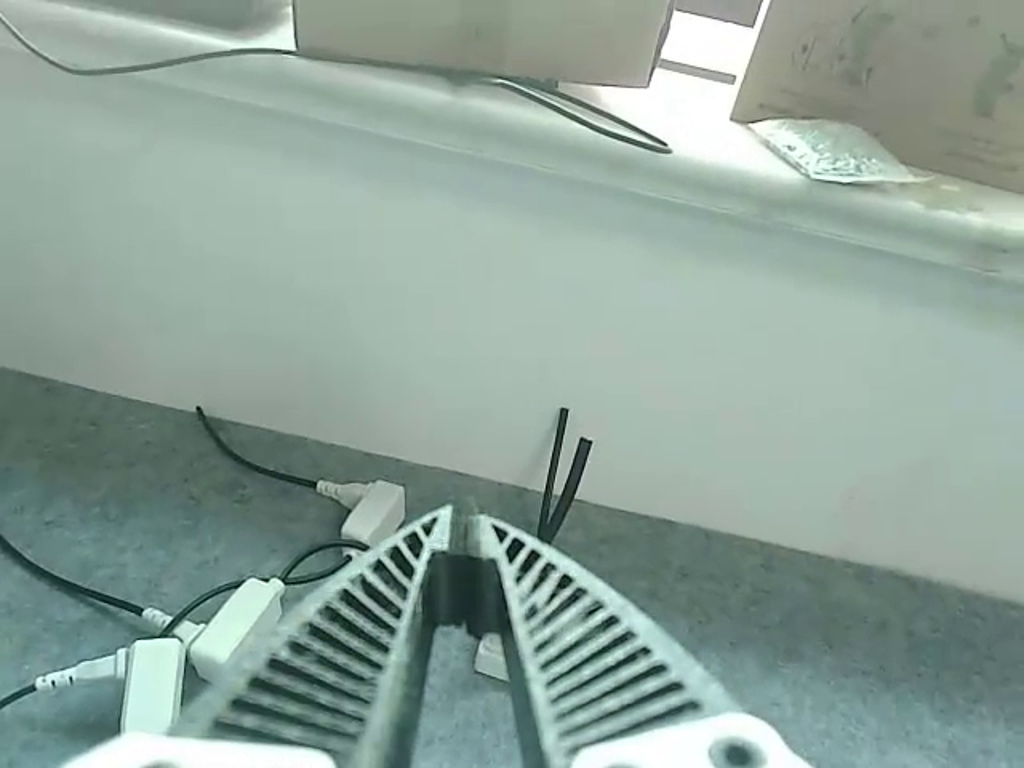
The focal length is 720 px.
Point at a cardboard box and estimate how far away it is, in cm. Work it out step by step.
Location: (570, 40)
Endpoints: (298, 43), (663, 43)
Span in pixels = 663 - 298 = 365 px
Real span: about 18.2 cm
Distance from the camera = focal length * real span / span in pixels = 720 * 18.2 / 365 = 35.9 cm
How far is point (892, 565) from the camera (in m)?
0.517
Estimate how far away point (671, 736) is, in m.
0.077
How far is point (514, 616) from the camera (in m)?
0.101
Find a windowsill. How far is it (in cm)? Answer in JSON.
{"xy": [951, 223], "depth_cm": 35.2}
